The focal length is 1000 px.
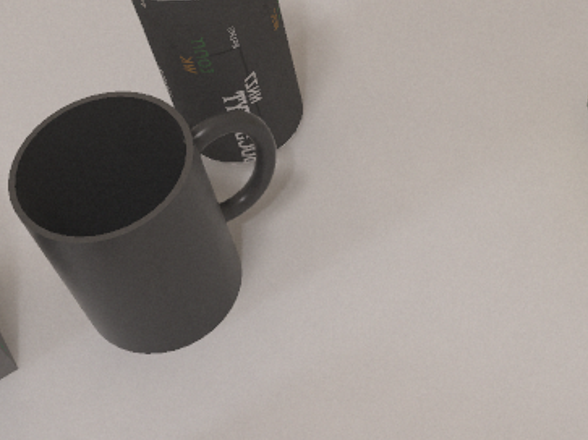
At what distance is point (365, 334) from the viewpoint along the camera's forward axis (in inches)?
18.15

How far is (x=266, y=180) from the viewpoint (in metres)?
0.481

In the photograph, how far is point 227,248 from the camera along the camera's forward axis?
46.5 centimetres

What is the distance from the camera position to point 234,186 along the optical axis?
1.722ft

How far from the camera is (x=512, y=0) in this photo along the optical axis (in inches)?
22.37
